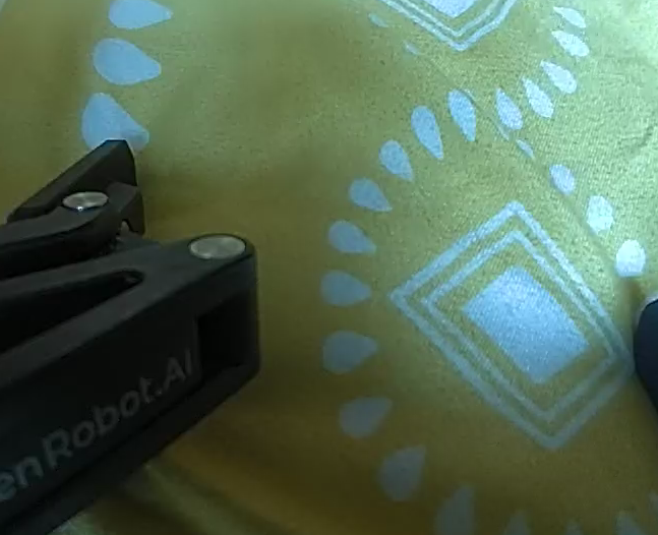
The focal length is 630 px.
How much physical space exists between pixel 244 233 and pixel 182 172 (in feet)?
0.076

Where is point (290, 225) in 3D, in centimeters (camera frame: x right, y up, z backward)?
(-0.8, 0.8, -12.4)

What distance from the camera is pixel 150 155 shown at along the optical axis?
13.6cm

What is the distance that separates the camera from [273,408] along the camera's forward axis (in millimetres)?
103

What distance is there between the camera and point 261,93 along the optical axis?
143 millimetres

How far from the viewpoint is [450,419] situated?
101 millimetres

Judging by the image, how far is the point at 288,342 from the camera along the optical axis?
4.32 inches

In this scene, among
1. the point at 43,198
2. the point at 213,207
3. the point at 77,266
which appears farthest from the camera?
the point at 213,207

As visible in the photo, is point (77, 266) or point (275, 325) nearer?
point (77, 266)

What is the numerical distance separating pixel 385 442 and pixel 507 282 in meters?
0.039

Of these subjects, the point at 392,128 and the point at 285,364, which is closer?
the point at 285,364

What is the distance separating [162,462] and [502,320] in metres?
0.064

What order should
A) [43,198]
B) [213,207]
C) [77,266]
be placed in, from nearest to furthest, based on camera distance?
[77,266] → [43,198] → [213,207]

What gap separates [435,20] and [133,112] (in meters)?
0.082

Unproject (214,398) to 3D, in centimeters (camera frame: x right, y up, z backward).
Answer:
(-1.6, -1.8, -8.4)

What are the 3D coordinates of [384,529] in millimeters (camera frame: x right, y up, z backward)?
(8, -41, -91)

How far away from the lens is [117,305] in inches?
2.71

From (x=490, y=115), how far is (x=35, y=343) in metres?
0.111

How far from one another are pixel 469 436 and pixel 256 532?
0.123ft

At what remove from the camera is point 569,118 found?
0.135m

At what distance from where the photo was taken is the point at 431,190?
4.93 inches

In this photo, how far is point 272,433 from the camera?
0.100 metres

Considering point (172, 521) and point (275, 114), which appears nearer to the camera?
point (172, 521)
